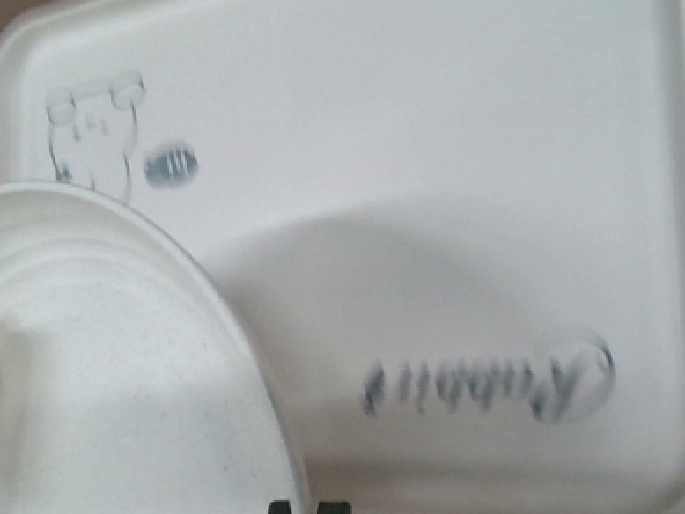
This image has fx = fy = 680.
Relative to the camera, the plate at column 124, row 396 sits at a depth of 19.7 centimetres.
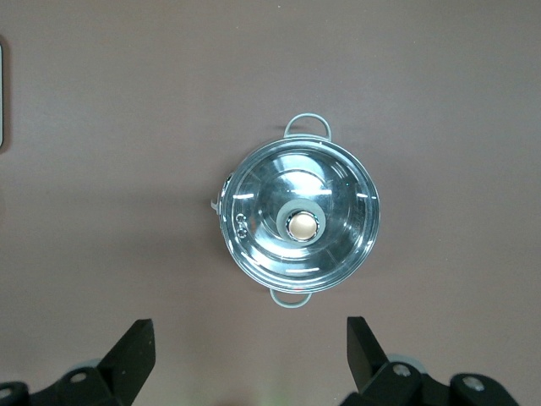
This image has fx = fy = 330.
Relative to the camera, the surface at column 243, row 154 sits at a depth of 60.8 centimetres.
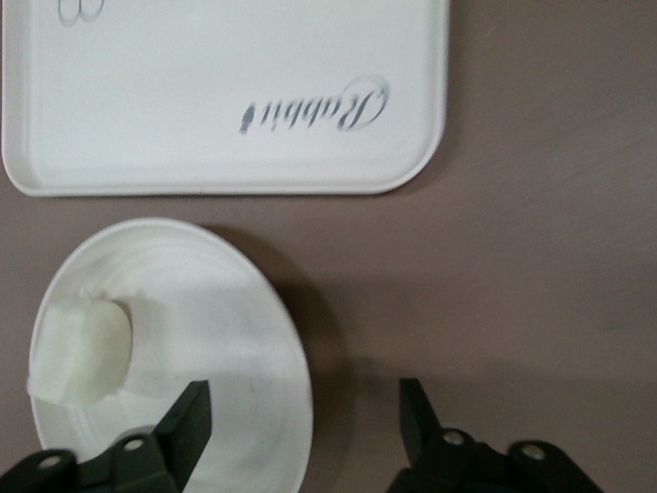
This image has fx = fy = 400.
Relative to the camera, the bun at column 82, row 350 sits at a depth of 23.2 centimetres.
